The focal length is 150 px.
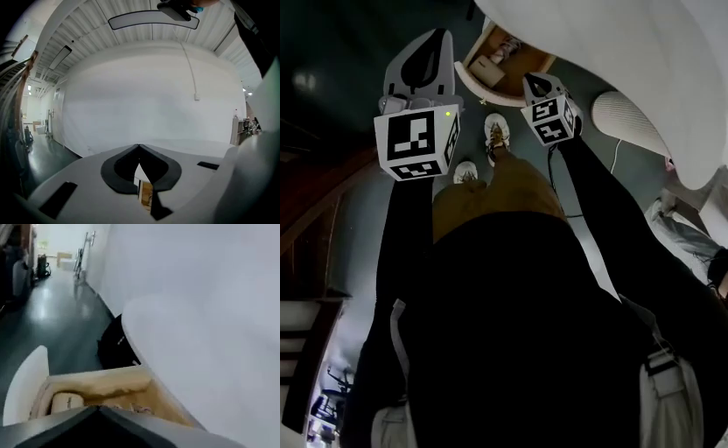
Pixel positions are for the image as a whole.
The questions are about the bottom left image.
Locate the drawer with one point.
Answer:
[114,384]

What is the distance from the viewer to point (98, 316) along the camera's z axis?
6.209 feet

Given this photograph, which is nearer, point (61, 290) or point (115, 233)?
point (115, 233)

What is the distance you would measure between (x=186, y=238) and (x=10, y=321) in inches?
68.87

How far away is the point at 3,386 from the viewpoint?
2.189ft

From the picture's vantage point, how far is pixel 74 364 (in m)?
1.101

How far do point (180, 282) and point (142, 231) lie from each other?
72.0cm

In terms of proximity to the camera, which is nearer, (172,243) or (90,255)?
(172,243)

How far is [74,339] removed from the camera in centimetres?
135.2

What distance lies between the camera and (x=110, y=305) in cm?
197.4

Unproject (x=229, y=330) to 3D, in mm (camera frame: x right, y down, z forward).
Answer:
(393, -21, 633)

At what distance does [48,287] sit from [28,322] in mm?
1223

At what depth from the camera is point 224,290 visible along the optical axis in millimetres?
646

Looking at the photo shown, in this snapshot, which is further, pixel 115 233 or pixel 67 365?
pixel 115 233

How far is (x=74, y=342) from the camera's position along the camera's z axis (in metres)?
1.311

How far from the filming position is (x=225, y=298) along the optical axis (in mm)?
644

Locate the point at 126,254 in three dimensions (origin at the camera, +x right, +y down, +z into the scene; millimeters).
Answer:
(-111, -876, 1491)

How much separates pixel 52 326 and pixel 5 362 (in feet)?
2.119
